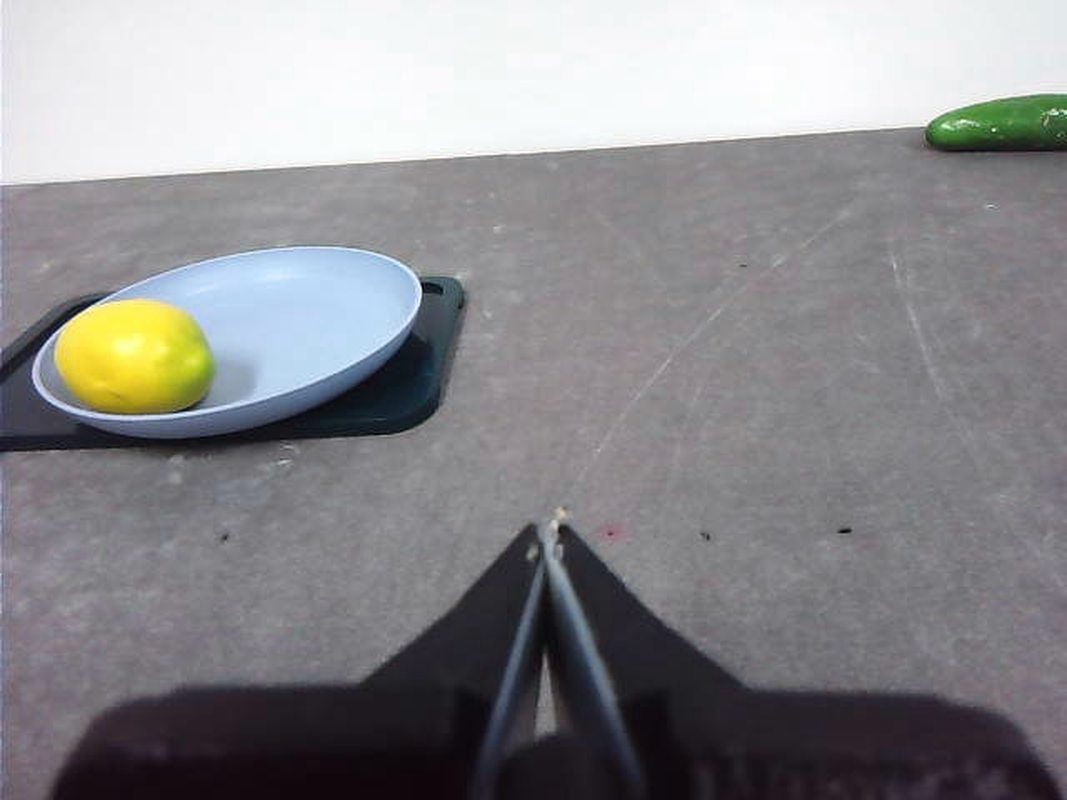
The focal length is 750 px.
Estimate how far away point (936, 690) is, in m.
0.23
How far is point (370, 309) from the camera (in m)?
0.45
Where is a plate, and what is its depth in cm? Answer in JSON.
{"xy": [297, 320], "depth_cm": 45.0}
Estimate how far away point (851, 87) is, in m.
0.69
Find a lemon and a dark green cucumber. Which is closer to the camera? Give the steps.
Lemon: pixel (130, 357), depth ≈ 33.9 cm
Dark green cucumber: pixel (1012, 124), depth ≈ 61.7 cm
Comparison: 33.9 < 61.7
Closer to the camera: lemon
